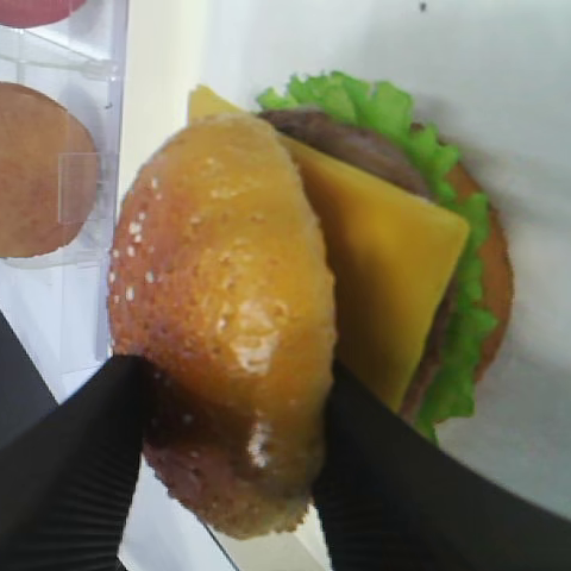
### Along its longest axis, how long is the seeded bun located at x=220, y=296?
A) 3.1 in
B) 6.3 in
A) 3.1 in

### How far back from the lens is the cheese slice located at x=394, y=244?
A) 3.1 in
B) 4.4 in
C) 2.1 in
B) 4.4 in

### The dark patty located at x=361, y=148 to the seeded bun located at x=220, y=296, how far?
A) 2.1 in
B) 1.2 in
A) 2.1 in

